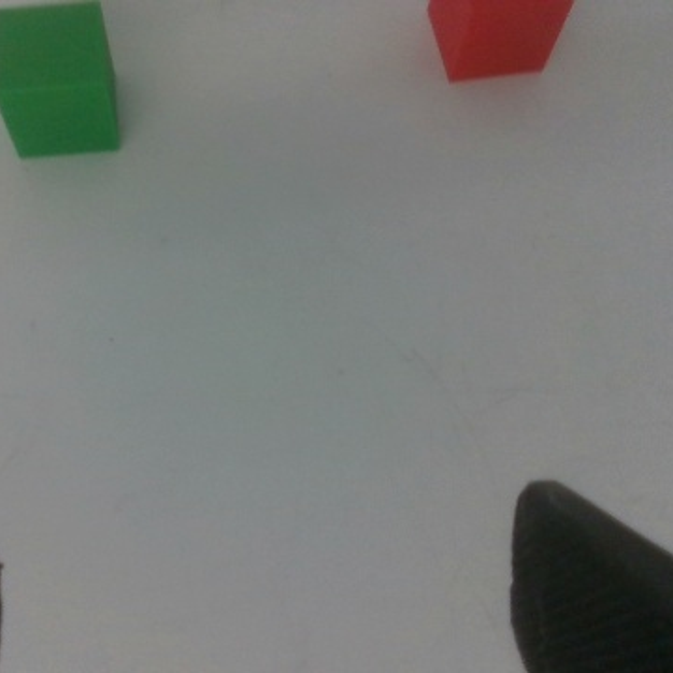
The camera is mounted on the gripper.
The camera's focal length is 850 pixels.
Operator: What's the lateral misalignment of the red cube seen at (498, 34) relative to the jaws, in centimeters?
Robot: Right by 12.4 centimeters
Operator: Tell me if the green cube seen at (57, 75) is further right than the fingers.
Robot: No
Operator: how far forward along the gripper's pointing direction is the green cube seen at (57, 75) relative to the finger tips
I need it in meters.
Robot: 0.305 meters
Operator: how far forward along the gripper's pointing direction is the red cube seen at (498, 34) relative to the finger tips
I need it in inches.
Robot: 13.3 inches
